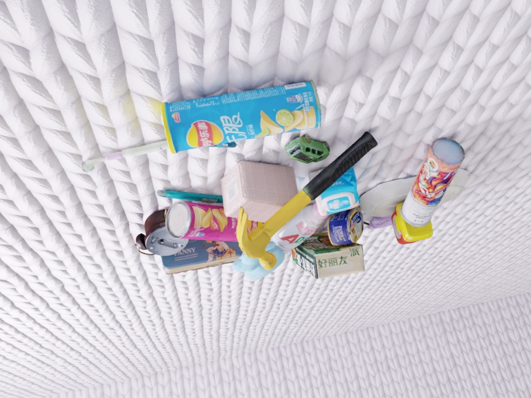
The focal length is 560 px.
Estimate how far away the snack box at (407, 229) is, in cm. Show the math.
Edges: (391, 223), (432, 223)
Physical size parallel to the image plane ≈ 9.2 cm
Size in the image = 432 - 391 = 41 px
Distance from the camera = focal length · physical size / size in the image = 560 · 9.2 / 41 = 125.7 cm
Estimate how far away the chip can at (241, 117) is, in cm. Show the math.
Edges: (164, 128), (319, 101)
Physical size parallel to the image plane ≈ 21.9 cm
Size in the image = √((319 - 164)² + (128 - 101)²) = 157 px
Distance from the camera = focal length · physical size / size in the image = 560 · 21.9 / 157 = 78.1 cm
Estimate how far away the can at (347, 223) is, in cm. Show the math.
Edges: (346, 210), (346, 244)
Physical size parallel to the image plane ≈ 7.7 cm
Size in the image = 244 - 210 = 34 px
Distance from the camera = focal length · physical size / size in the image = 560 · 7.7 / 34 = 126.8 cm
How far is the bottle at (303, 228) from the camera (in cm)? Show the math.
Edges: (275, 245), (317, 206)
Physical size parallel to the image plane ≈ 12.8 cm
Size in the image = √((317 - 275)² + (245 - 206)²) = 57 px
Distance from the camera = focal length · physical size / size in the image = 560 · 12.8 / 57 = 125.8 cm
